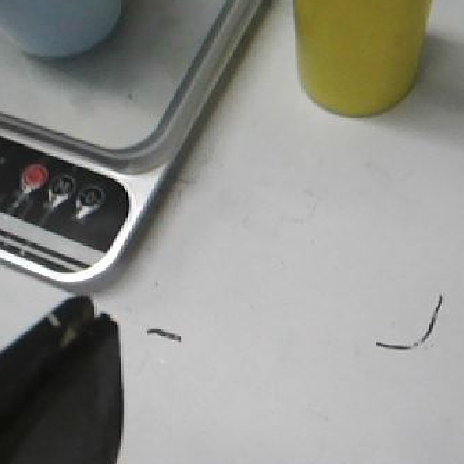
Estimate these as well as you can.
- tcp to the scale seen at 32,161 along the approach axis, how far
A. 0.196m B. 0.094m
- A.
- Must the jaws be moved left so they line up with the scale seen at 32,161?
A. No B. Yes
- B.
